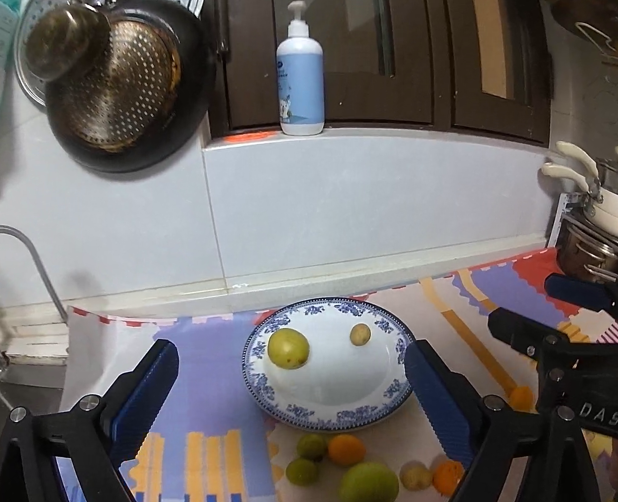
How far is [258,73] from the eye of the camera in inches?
13.92

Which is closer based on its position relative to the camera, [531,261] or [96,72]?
[96,72]

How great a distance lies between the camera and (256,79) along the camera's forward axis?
357 mm

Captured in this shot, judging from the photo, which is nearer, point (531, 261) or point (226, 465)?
point (226, 465)

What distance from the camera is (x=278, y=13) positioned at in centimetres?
31.8

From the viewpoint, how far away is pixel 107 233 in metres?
0.335

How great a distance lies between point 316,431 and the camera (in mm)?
246

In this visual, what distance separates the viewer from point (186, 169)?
0.328 metres

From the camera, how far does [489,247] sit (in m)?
0.496

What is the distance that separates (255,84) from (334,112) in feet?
0.408

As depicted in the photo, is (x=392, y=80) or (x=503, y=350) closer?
(x=503, y=350)

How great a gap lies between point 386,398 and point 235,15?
1.718 feet

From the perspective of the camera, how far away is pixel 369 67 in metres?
0.391

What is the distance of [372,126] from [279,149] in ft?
0.549

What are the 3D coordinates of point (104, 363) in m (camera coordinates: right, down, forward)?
(-0.289, 0.159, 0.316)

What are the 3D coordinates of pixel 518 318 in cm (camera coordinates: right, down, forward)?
(11.0, 3.4, 12.1)

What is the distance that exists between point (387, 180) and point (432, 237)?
14.0 cm
